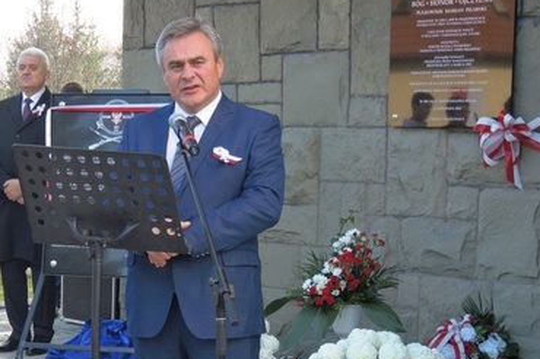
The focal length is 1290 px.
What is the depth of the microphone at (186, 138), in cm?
368.8
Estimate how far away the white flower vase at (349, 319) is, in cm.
725.0
